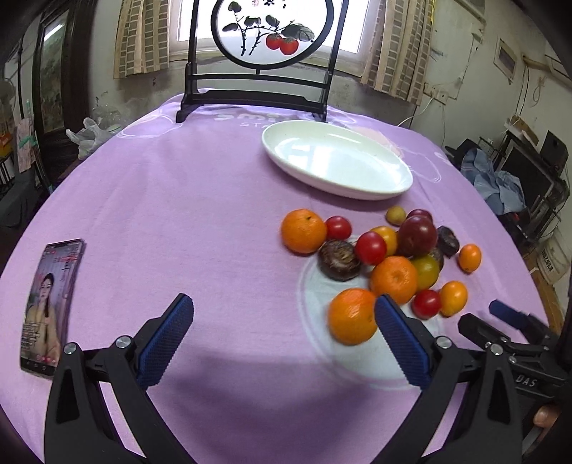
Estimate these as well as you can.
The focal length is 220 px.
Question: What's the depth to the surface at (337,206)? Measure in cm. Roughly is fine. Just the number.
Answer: 27

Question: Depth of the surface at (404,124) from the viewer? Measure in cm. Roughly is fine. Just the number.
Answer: 101

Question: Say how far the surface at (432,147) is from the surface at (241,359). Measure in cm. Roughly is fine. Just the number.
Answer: 73

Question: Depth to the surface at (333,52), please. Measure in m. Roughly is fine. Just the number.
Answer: 0.37

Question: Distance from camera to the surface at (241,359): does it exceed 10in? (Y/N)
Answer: N

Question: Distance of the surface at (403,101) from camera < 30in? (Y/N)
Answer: N

